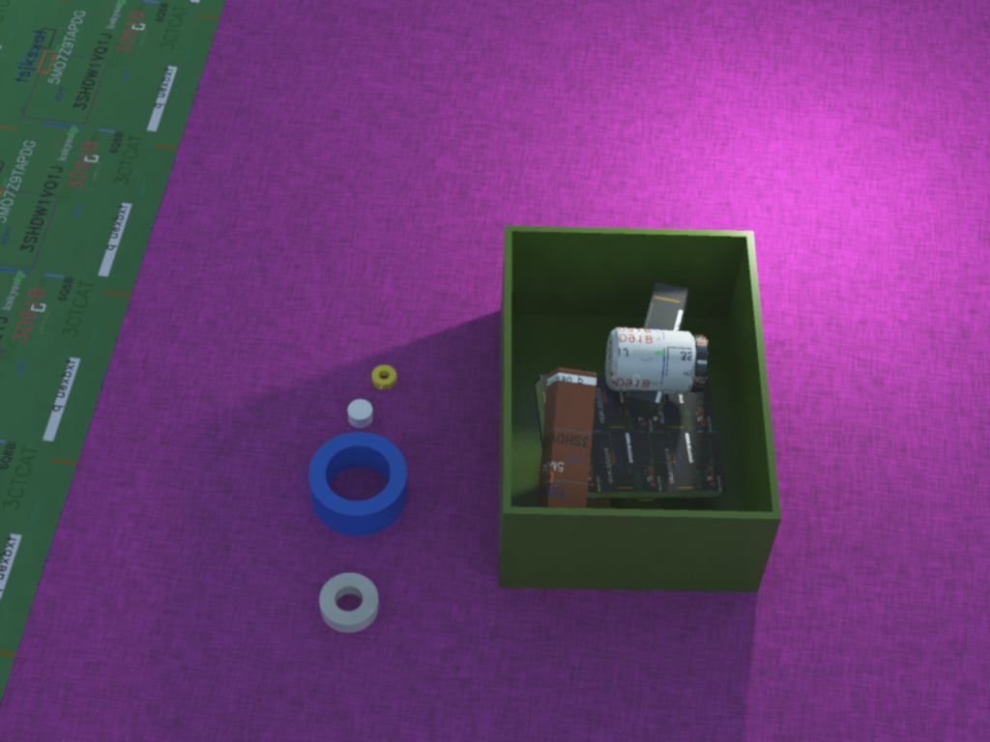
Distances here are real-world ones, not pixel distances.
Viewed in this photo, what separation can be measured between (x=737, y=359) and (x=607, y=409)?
210 millimetres

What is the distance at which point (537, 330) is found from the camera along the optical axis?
2.25 meters

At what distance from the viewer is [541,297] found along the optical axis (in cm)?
223.6

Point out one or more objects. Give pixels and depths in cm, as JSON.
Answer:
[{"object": "jar", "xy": [656, 360], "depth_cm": 203.1}]

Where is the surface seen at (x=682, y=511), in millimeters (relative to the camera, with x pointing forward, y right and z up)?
(1913, 202, -152)

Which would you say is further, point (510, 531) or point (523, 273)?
point (523, 273)

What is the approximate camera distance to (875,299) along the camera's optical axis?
2298 millimetres

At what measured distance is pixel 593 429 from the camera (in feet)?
6.75

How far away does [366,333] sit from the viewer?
7.368 ft

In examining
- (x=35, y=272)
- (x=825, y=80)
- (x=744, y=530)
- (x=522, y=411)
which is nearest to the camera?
(x=744, y=530)

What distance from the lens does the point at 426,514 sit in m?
2.10

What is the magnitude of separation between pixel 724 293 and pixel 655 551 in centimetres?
40.8

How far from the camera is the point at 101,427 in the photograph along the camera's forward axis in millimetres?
2155

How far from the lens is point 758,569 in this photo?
200.5cm

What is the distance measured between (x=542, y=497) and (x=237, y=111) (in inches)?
31.53

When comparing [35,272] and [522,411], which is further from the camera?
[35,272]

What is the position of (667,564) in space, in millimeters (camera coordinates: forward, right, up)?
(1997, 194, -218)

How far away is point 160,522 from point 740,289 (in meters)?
0.75
